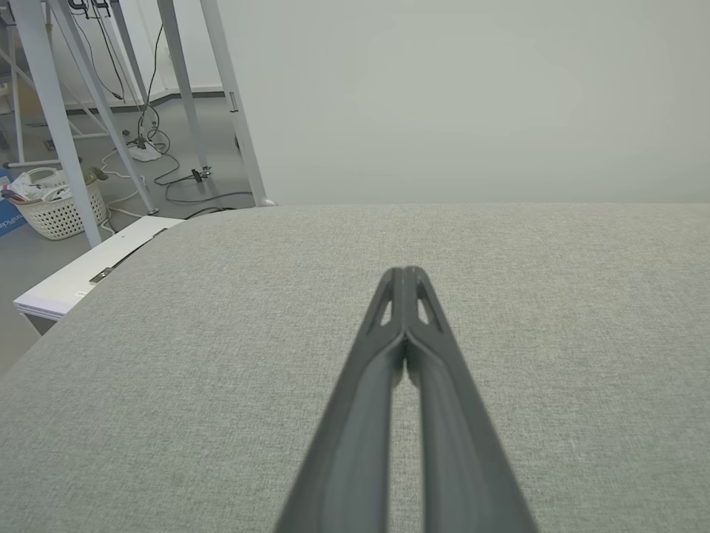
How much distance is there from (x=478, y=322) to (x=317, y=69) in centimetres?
52.2

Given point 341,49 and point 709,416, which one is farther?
point 341,49

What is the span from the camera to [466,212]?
0.434 m

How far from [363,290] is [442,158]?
1.378 ft

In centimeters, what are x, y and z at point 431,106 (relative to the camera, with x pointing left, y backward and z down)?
(-13.1, -59.5, -27.3)

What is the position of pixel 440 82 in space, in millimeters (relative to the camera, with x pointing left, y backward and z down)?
(-140, -568, -303)

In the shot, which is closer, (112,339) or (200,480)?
(200,480)

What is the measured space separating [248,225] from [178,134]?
204.3 centimetres

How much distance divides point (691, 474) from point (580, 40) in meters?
0.570

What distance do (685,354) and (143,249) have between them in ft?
1.819

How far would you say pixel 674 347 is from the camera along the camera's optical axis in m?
0.233

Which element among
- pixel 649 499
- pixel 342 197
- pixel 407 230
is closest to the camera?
pixel 649 499

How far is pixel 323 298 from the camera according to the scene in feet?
1.049

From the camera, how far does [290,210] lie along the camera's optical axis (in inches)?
19.58

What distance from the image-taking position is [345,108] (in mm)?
630

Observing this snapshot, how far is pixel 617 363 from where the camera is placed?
0.230 m

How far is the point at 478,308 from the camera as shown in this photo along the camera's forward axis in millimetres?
286

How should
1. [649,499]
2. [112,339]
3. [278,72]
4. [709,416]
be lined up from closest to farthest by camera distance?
[649,499]
[709,416]
[112,339]
[278,72]

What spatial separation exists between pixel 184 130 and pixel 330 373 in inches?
93.23

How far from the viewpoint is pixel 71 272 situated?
78.7cm

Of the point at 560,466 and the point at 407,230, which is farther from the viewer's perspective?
the point at 407,230

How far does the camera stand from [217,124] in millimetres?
2247

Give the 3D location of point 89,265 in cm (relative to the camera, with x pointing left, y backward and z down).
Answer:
(55.3, -79.6, -0.3)
